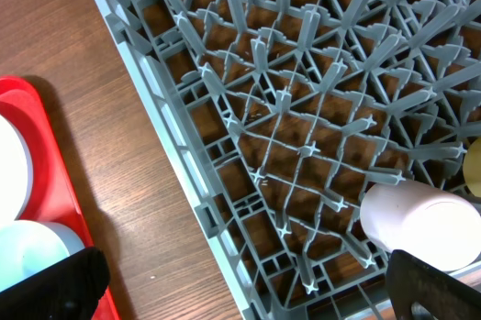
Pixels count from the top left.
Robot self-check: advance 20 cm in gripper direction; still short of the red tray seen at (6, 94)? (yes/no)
yes

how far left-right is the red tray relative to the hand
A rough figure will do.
31 cm left

